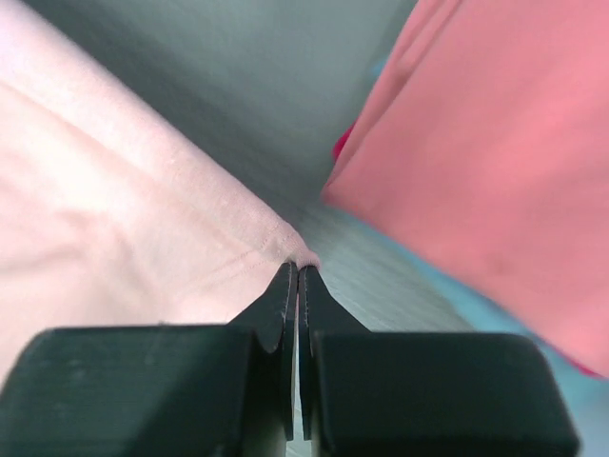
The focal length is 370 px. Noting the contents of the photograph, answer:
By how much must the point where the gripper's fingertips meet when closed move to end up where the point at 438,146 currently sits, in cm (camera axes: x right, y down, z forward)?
(7.2, -6.1, 4.6)

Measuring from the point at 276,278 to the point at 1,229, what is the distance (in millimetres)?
260

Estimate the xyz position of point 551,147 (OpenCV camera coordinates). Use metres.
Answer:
(0.125, -0.041, 0.187)

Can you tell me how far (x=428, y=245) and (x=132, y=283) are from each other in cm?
20.4

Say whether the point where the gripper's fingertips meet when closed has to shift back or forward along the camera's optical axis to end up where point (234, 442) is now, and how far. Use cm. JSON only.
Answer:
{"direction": "back", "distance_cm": 11.6}

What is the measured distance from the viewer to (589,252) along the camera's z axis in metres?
0.194

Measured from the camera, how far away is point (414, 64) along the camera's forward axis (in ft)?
0.645

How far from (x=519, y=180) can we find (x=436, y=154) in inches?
1.75

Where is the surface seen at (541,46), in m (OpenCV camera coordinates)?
(0.115, -0.089, 0.180)

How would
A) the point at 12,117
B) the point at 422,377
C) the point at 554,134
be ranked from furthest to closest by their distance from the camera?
the point at 12,117 → the point at 554,134 → the point at 422,377

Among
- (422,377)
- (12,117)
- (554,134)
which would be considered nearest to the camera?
(422,377)

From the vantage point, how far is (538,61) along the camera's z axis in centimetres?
18.1

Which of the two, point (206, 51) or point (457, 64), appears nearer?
point (457, 64)

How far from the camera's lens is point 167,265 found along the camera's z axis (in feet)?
0.827

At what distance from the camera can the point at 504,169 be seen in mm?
192

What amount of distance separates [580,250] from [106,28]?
1.046ft

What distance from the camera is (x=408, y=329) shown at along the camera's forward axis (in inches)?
11.16

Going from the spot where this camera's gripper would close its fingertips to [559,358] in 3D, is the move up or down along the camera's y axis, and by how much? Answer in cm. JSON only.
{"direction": "down", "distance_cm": 7.2}

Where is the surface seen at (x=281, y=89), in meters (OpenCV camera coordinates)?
(-0.017, -0.096, 0.256)

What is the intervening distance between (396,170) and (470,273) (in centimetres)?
7.0

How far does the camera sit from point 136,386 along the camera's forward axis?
32 mm

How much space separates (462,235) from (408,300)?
0.095 meters

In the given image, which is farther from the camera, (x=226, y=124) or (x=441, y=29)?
(x=226, y=124)

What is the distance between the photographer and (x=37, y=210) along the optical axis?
268 millimetres

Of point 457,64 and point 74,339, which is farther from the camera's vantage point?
point 457,64

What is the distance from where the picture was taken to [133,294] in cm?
26.8

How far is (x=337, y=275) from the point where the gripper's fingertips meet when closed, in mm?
130
